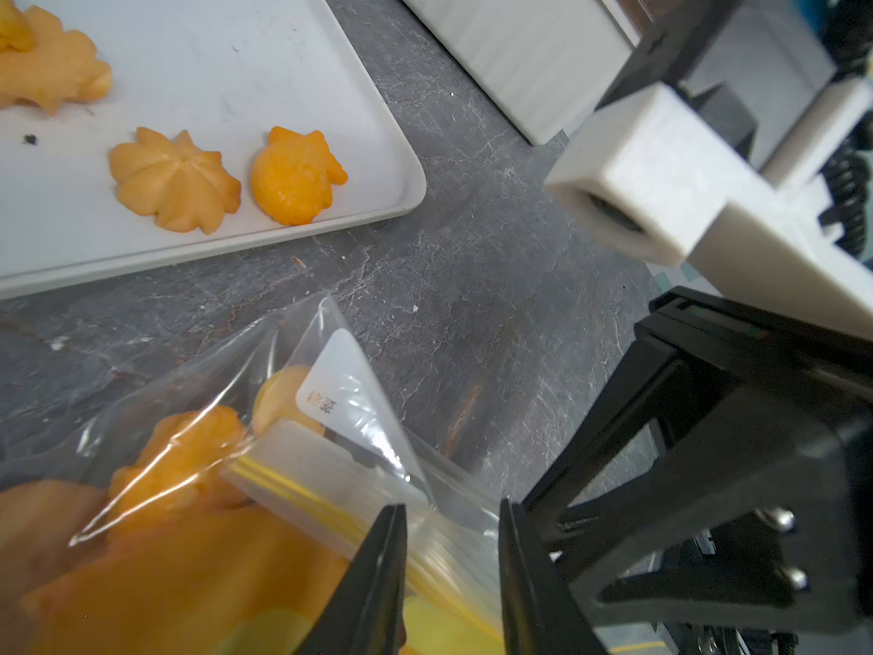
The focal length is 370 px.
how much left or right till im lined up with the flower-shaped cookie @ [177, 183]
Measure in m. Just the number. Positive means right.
-0.104

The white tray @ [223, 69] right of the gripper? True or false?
false

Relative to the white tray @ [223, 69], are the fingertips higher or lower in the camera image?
lower

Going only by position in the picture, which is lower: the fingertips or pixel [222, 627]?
pixel [222, 627]

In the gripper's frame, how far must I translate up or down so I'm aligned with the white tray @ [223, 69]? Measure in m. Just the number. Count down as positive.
-0.110

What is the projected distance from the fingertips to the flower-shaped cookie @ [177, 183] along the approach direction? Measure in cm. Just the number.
8.5

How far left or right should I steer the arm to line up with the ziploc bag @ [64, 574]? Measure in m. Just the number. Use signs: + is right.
-0.094

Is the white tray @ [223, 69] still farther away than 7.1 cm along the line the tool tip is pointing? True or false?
true

